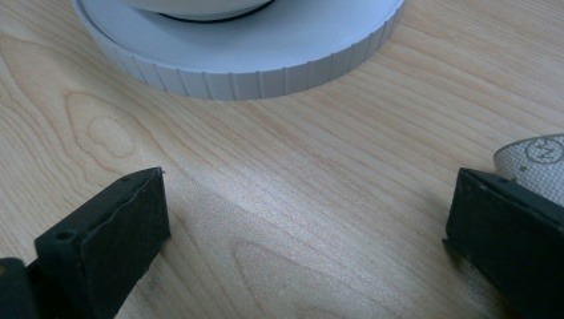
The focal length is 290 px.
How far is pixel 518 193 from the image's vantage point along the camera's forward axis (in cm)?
6.5

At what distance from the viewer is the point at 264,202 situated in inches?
3.94

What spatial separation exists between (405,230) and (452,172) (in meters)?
0.03

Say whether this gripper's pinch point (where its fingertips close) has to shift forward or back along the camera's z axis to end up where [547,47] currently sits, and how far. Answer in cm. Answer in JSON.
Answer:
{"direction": "forward", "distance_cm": 2.0}

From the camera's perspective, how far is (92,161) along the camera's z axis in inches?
4.24

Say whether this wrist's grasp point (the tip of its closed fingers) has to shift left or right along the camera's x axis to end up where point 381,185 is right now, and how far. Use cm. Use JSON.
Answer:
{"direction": "right", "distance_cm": 2.7}

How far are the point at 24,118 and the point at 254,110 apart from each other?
9.4 cm

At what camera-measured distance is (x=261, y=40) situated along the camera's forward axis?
0.392ft

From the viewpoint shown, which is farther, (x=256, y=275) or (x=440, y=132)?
(x=440, y=132)

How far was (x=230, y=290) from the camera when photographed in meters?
0.09

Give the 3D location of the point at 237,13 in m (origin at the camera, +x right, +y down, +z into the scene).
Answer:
(-0.018, -0.060, 0.120)

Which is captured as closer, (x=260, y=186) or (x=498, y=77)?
(x=260, y=186)

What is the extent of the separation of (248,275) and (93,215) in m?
0.05

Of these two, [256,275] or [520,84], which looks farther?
[520,84]

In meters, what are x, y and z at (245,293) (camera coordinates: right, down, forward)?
(-0.011, 0.040, 0.087)

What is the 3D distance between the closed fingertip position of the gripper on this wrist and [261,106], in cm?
3.3

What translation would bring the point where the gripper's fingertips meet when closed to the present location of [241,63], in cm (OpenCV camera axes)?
(-2.5, -4.4, 0.1)

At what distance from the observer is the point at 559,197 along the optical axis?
0.08 meters

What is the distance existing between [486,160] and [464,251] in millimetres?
44

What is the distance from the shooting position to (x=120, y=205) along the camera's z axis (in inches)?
2.50

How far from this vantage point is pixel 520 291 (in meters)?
0.06

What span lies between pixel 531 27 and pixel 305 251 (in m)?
0.15

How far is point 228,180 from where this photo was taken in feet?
0.34

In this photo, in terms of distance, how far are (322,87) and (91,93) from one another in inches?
3.89

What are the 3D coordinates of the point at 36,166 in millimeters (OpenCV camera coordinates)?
(-91, 3, 107)
